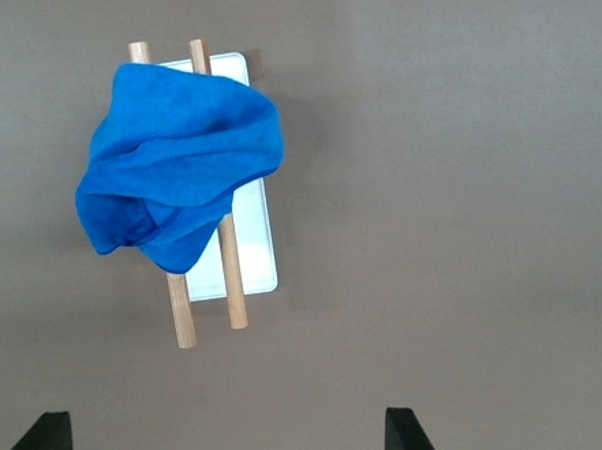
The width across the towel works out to 11 cm.
